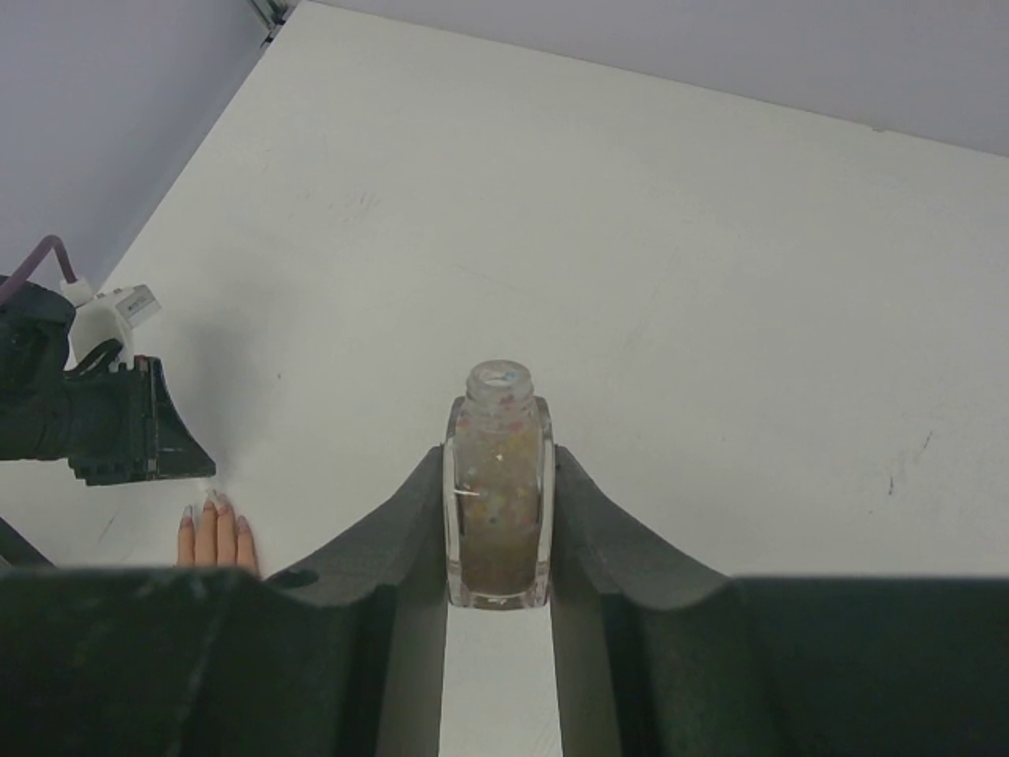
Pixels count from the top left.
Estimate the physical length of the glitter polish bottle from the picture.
0.048 m.
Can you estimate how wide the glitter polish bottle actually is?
My estimate is 0.020 m.
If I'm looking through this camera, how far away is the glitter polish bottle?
Roughly 0.113 m from the viewpoint.
